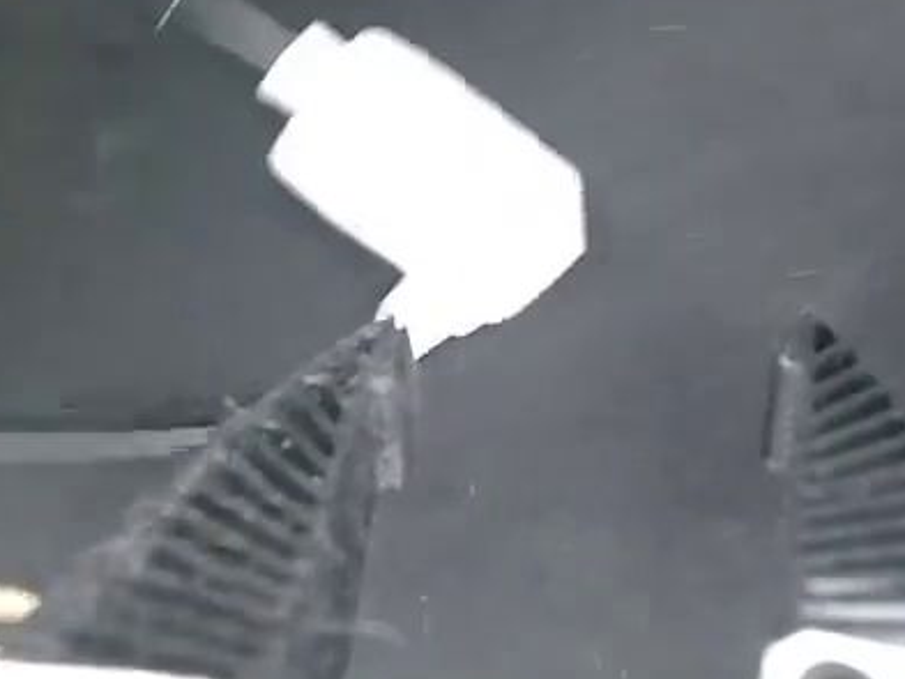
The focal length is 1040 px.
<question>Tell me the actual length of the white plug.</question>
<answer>From one end to the other, the white plug is roughly 0.066 m.</answer>
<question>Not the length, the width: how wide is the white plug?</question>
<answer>In reality, the white plug is 0.036 m wide.</answer>
